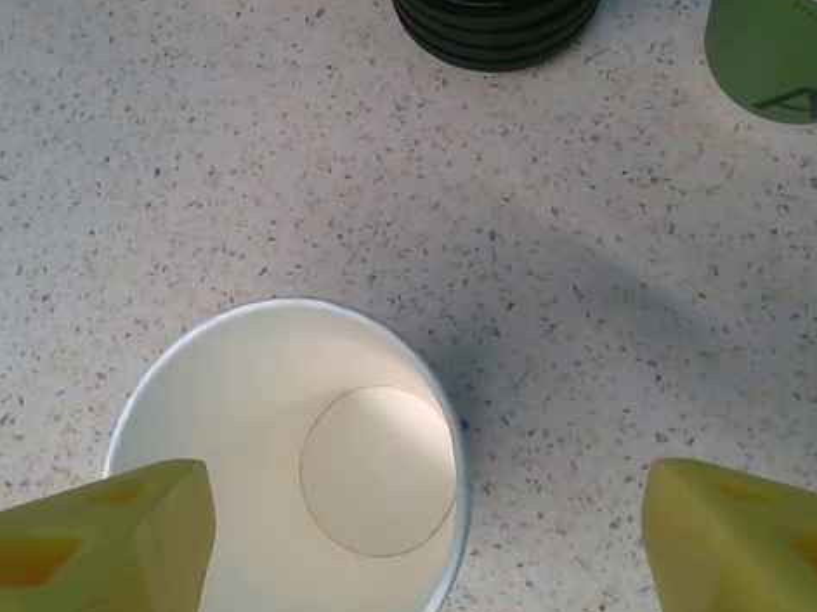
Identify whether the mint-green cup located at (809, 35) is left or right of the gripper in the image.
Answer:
Right
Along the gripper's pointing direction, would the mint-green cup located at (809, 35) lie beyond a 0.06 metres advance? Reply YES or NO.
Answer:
YES
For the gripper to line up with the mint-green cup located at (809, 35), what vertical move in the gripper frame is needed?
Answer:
0.040 metres up
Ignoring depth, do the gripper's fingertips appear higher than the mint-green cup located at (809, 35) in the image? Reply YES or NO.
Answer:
NO
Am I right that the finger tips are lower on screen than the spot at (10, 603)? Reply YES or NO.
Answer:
NO
